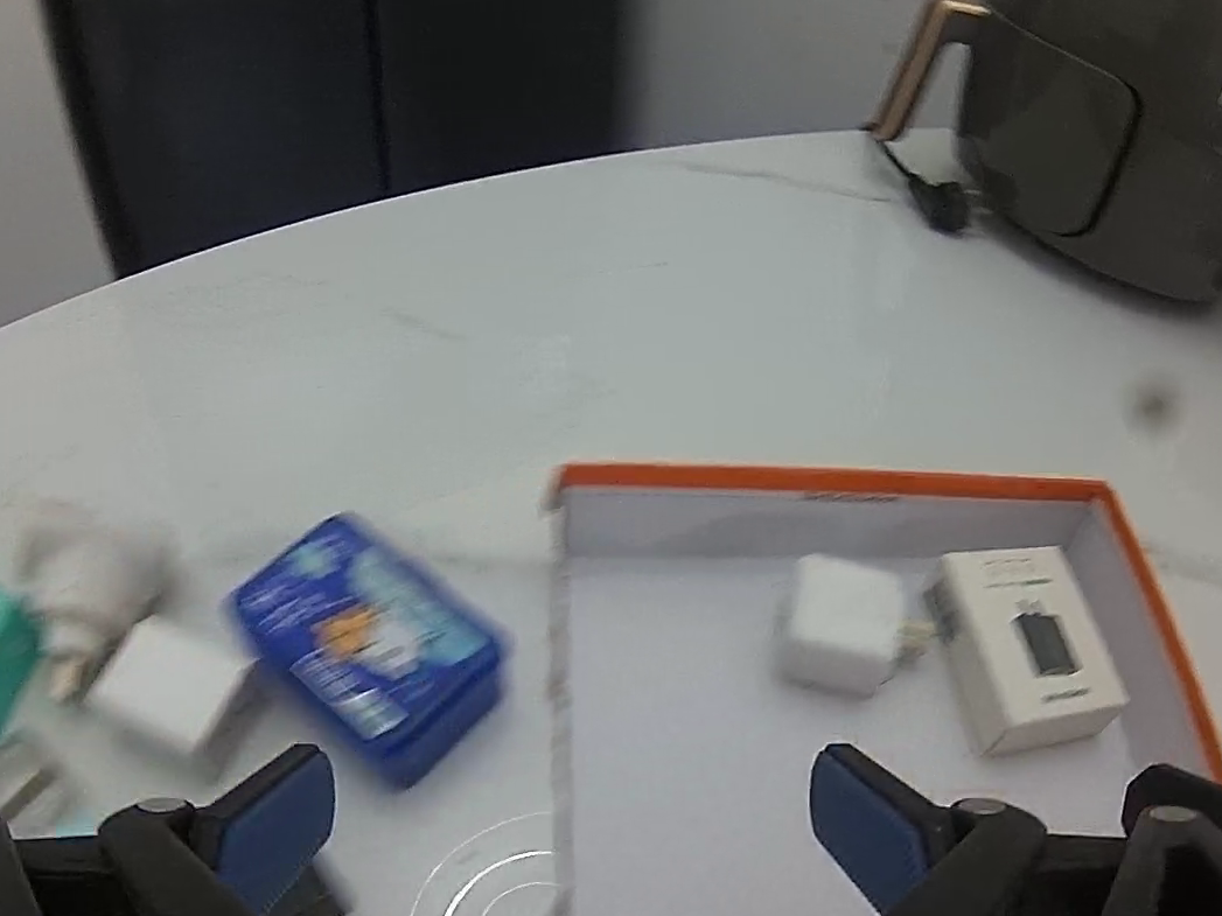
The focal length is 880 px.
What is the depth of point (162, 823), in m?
0.092
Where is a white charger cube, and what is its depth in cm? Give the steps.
Position in the image: (835, 638)
Edges: (839, 695), (871, 566)
Size in pixels = √((871 - 839)² + (695 - 566)²) = 133 px
Physical size ≈ 4.7 cm
Distance = focal length · physical size / size in pixels = 880 · 4.7 / 133 = 31.1 cm
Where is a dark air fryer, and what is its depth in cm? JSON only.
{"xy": [1150, 102], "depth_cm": 38.7}
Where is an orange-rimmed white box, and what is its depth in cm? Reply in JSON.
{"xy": [735, 812], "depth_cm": 27.6}
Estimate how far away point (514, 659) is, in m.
0.313
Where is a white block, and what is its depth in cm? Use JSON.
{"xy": [172, 697], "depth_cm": 26.8}
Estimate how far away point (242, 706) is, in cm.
28.0
